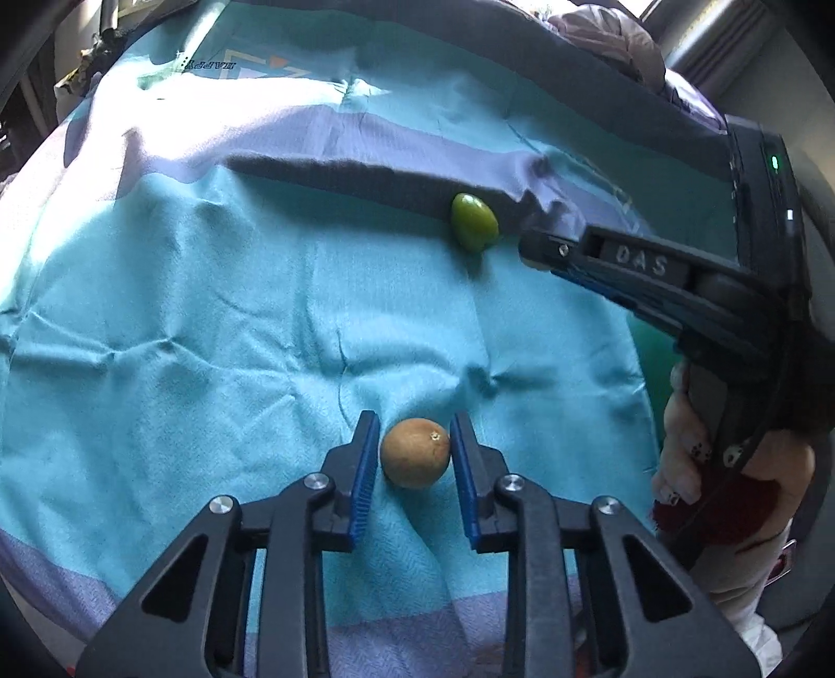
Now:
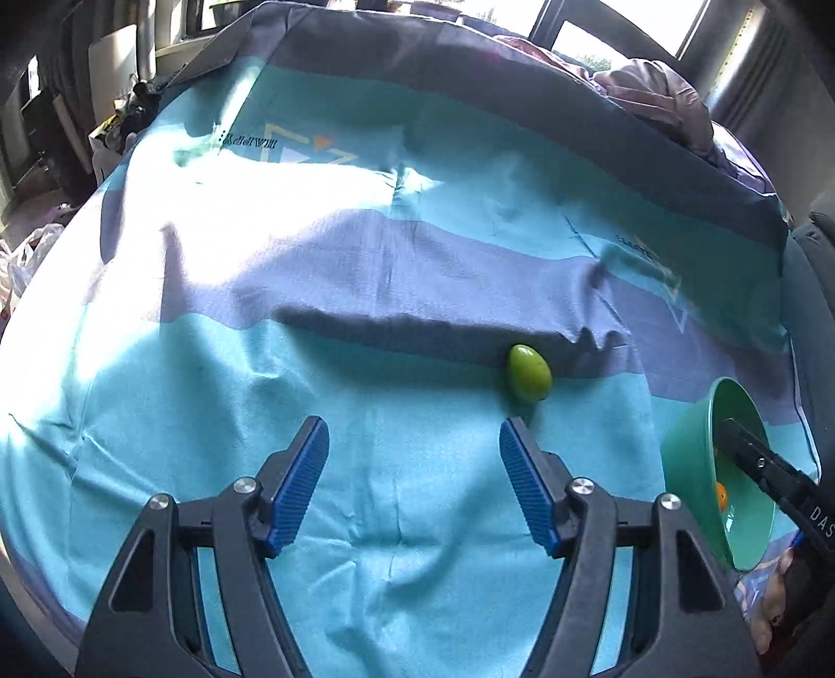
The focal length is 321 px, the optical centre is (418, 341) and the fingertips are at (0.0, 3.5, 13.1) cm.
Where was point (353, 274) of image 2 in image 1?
[301, 141]
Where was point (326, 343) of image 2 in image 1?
[273, 189]
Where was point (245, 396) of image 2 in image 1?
[187, 215]
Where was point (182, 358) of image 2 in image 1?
[131, 213]
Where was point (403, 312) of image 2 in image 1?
[346, 158]
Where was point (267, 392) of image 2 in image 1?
[210, 218]
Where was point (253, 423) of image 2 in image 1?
[192, 240]
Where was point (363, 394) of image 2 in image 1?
[306, 231]
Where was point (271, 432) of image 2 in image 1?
[209, 256]
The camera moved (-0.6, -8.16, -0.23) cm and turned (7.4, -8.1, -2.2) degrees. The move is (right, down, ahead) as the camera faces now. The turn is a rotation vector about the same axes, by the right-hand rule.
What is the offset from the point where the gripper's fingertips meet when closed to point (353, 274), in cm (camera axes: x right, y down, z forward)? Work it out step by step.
Match in image 1: (301, 141)
Lens distortion: too large to triangulate
Estimated depth ≈ 24.1 cm
Right of the camera ≈ -5.1 cm
Down from the camera ≈ -5.2 cm
From the fingertips = (right, down, depth) − fingertips = (-5.1, -5.2, 24.1) − (0.0, 3.5, 13.1) = (-5.1, -8.7, 11.0) cm
Between the fingers? no
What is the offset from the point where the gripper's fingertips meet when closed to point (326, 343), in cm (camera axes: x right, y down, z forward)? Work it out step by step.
Match in image 1: (273, 189)
Lens distortion: too large to triangulate
Estimated depth ≈ 20.1 cm
Right of the camera ≈ -5.9 cm
Down from the camera ≈ 0.2 cm
From the fingertips = (right, down, depth) − fingertips = (-5.9, 0.2, 20.1) − (0.0, 3.5, 13.1) = (-5.9, -3.3, 7.0) cm
Between the fingers? no
